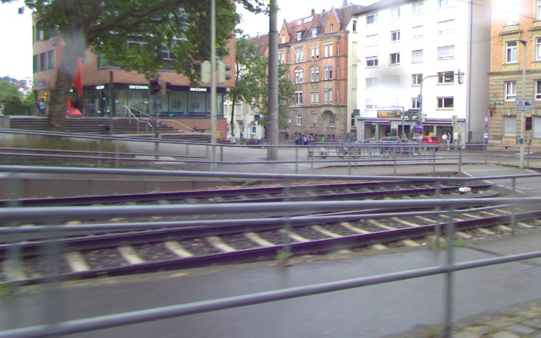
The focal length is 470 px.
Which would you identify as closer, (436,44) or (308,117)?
(436,44)

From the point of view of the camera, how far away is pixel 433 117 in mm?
52932

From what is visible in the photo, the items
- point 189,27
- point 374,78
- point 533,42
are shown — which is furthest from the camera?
point 374,78

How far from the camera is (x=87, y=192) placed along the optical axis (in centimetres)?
948

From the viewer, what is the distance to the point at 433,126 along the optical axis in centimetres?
5336

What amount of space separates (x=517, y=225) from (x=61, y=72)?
49.9 feet

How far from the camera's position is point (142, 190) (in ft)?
32.9

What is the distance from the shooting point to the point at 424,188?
41.2 feet

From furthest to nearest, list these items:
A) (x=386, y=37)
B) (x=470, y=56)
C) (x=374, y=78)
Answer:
(x=374, y=78) → (x=386, y=37) → (x=470, y=56)

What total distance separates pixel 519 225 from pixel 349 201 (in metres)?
3.47

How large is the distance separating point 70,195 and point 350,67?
61.8 metres

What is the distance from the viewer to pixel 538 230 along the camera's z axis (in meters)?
7.10

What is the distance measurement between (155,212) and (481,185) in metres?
9.86

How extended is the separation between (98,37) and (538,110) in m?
39.4

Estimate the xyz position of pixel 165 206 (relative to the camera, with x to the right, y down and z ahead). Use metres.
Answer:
(-1.92, 0.65, 8.75)

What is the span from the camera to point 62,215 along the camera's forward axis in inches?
309

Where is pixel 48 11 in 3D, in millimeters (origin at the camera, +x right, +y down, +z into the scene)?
(-8720, -5989, 18586)

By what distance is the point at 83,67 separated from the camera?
42.7 metres

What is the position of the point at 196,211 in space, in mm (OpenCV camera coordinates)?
(-1315, 731, 8512)

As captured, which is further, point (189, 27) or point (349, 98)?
point (349, 98)

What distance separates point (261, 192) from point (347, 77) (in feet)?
192

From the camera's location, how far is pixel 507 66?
148 feet

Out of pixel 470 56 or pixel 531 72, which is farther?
pixel 470 56
